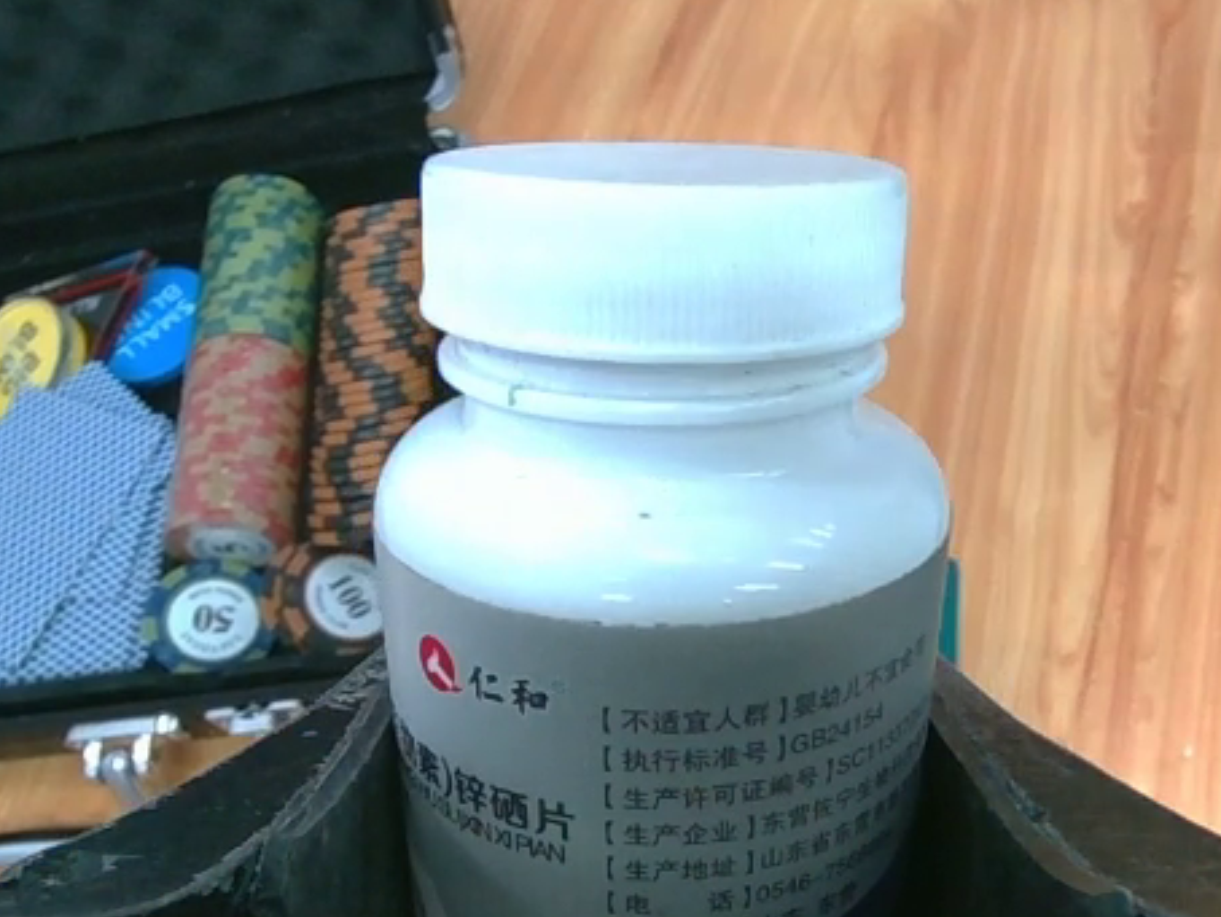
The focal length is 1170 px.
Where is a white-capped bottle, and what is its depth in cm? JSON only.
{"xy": [662, 635], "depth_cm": 8.0}
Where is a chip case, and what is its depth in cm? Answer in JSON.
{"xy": [4, 17], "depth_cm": 40.5}
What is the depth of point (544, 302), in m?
0.079
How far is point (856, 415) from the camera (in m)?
0.090
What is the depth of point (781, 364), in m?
0.080
